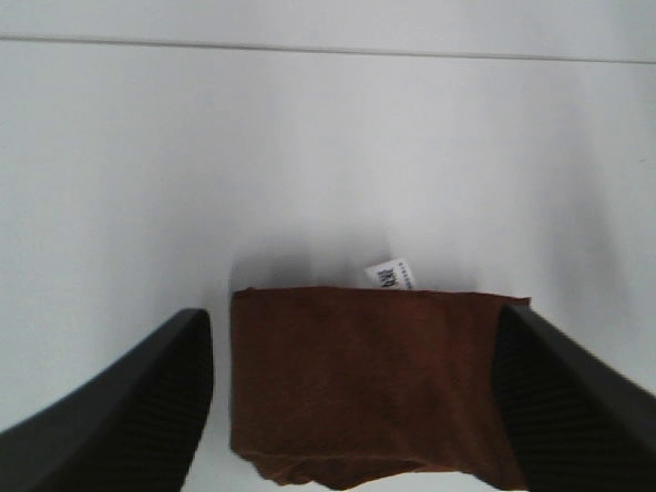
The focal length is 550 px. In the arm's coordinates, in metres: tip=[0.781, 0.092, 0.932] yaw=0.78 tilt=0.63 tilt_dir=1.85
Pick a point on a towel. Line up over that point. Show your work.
Towel: at (360, 386)
Spot straight below the gripper: (241, 321)
Error right in the picture ≈ 0.053 m
Error up in the picture ≈ -0.029 m
Picture right, in the arm's axes = (cos(yaw), sin(yaw)) = (cos(0.78), sin(0.78)) = (0.711, 0.703)
Picture up, in the arm's axes = (-sin(yaw), cos(yaw)) = (-0.703, 0.711)
Move = error right × picture right + error up × picture up = 0.053 × (0.711, 0.703) + (-0.029) × (-0.703, 0.711) = (0.058, 0.017) m
Goal = tip + move = (0.781, 0.092) + (0.058, 0.017) = (0.839, 0.109) m
Length of the move = √(0.058² + 0.017²) = 0.060 m
Lined up to begin with (within 0.02 m)? 0.060 ≥ 0.02, so no
